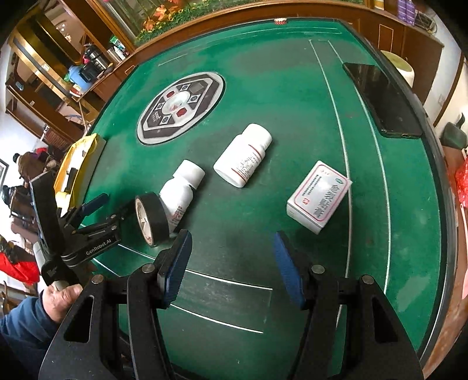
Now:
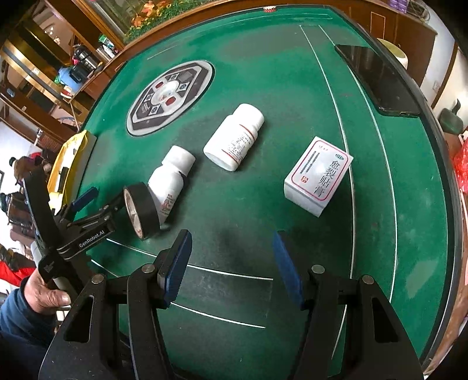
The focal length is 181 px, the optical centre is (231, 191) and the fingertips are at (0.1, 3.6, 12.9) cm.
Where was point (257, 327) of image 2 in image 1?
[255, 332]
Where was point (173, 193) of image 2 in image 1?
[183, 205]
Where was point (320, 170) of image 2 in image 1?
[320, 193]
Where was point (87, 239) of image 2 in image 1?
[94, 247]
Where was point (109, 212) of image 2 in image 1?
[116, 221]
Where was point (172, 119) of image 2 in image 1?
[182, 131]
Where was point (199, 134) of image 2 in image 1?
[209, 148]
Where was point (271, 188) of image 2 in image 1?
[275, 205]
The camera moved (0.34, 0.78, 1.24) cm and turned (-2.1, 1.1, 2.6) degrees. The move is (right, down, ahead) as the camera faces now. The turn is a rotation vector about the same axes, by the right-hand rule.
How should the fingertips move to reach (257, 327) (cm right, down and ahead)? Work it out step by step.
Same point in image 1: (255, 332)
Lens distortion: too large to triangulate
Depth ≈ 11.8 cm
Right of the camera ≈ 2.1 cm
Down from the camera ≈ 11.2 cm
Offset = (right, down, depth) - fingertips = (2.1, 11.2, 11.8) - (0.1, 3.6, 12.9) = (2.0, 7.6, -1.1) cm
Between the fingers? no
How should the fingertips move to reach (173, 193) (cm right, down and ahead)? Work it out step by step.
Same point in image 1: (183, 205)
Lens distortion: small
Without the rotation = (183, 205) rotated by (2.1, -1.1, -2.6) degrees = (180, 201)
Parallax in y = 201 - 193 = 8 px, too small to triangulate
Depth ≈ 16.5 cm
Right of the camera ≈ -5.6 cm
Down from the camera ≈ 0.1 cm
Offset = (right, down, depth) - fingertips = (-5.6, 0.1, 16.5) - (0.1, 3.6, 12.9) = (-5.7, -3.5, 3.6) cm
Between the fingers? no
